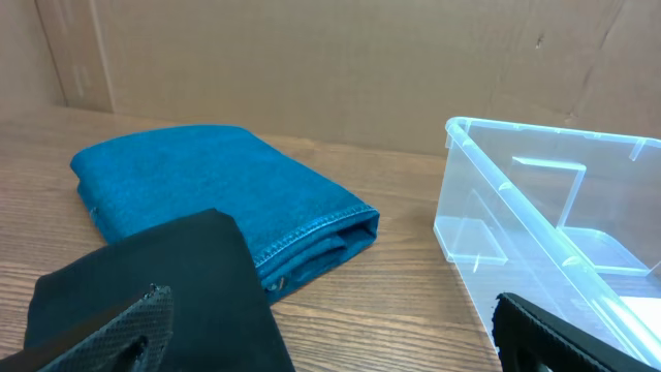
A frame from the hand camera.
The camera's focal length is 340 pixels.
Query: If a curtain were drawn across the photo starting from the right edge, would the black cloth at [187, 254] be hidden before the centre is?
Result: No
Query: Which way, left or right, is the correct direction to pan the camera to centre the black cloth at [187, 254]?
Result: Left
